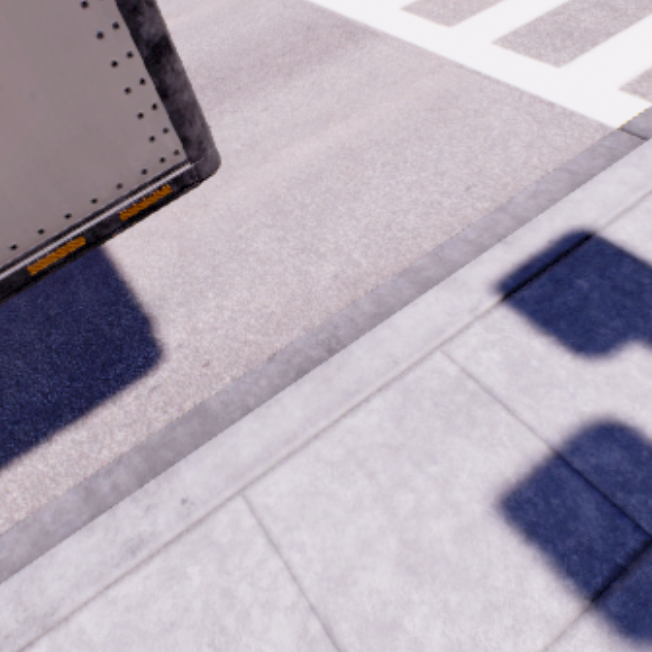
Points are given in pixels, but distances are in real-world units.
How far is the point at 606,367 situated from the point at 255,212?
275 centimetres

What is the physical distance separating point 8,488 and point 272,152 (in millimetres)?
3222

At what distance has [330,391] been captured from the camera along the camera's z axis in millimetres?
3337

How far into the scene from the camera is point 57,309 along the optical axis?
447 cm

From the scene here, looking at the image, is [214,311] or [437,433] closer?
[437,433]

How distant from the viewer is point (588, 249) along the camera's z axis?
369cm

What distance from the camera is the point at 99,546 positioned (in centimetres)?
302

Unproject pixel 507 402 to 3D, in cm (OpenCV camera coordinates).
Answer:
(88, 35, 317)

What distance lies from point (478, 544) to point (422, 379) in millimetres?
834

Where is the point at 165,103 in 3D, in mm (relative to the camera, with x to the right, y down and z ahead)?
(-662, -923, 2429)

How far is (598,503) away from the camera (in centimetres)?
282

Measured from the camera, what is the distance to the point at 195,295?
14.2 ft

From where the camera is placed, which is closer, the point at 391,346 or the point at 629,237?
the point at 391,346

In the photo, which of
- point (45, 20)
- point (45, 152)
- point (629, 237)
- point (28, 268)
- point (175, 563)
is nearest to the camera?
point (45, 20)

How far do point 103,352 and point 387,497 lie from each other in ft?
7.17

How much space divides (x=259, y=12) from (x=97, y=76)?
19.3ft

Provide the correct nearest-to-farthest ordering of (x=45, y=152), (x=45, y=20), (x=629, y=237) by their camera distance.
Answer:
(x=45, y=20) → (x=45, y=152) → (x=629, y=237)

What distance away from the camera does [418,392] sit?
3278 mm

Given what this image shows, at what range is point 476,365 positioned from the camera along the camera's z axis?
3322 millimetres

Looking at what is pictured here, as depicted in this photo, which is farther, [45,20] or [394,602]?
[394,602]

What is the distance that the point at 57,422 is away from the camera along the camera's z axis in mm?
3853

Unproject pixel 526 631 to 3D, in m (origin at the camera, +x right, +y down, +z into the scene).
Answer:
(0.75, 1.12, 2.58)

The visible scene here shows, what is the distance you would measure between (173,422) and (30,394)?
1.09 m
